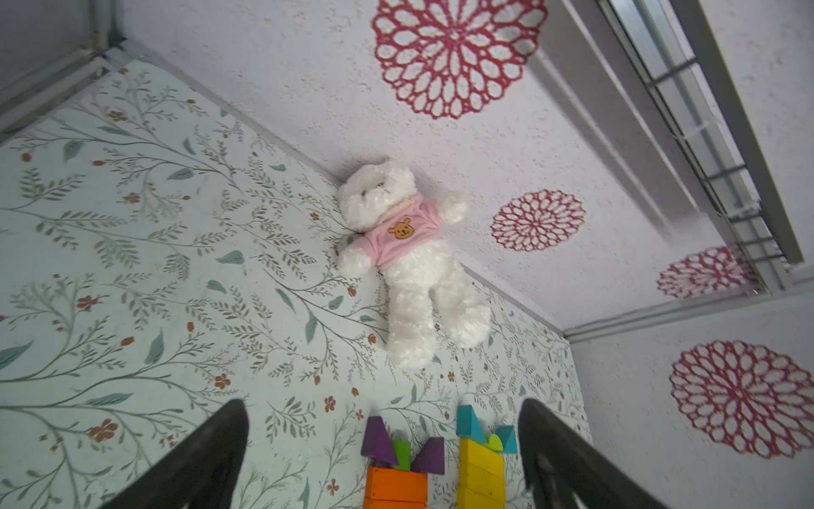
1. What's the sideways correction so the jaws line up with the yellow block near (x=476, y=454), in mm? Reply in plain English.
135 mm right, more or less.
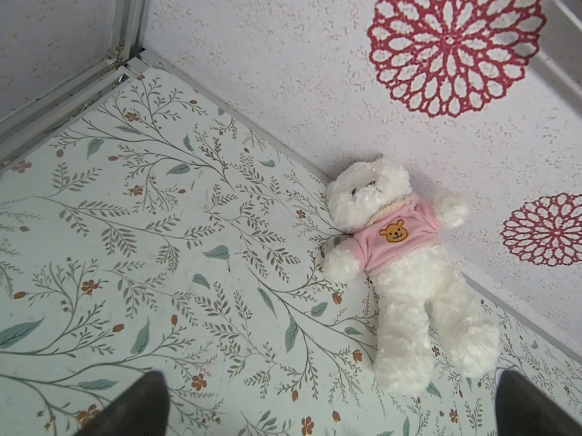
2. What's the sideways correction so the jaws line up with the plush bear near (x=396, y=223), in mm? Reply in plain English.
84 mm right, more or less.
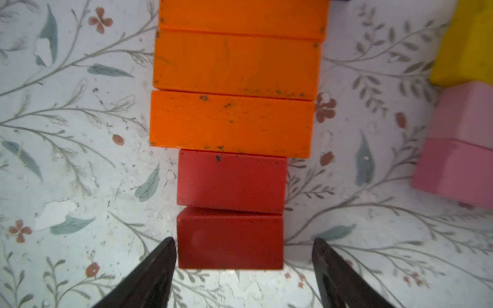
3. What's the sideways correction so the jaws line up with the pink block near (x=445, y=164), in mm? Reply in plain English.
107 mm right, more or less.
